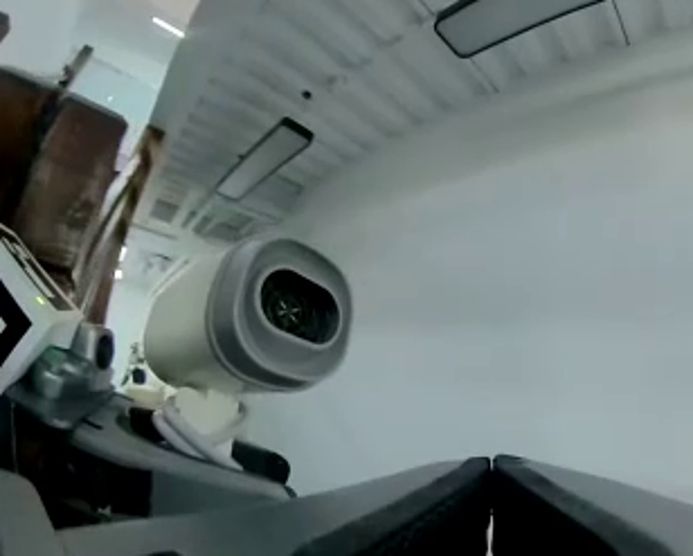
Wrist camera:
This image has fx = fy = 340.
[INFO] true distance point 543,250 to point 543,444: 680 millimeters.
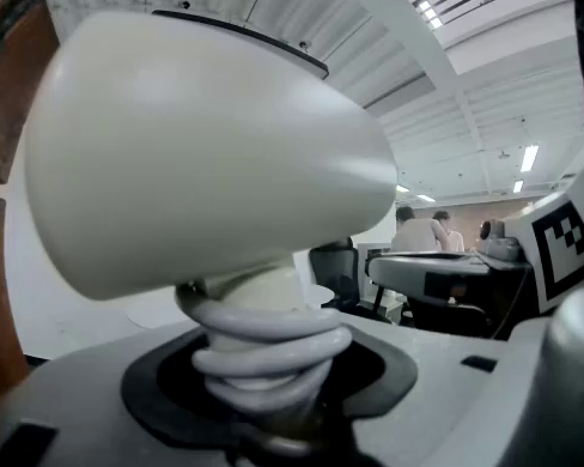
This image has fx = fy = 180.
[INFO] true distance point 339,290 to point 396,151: 2539 millimeters.
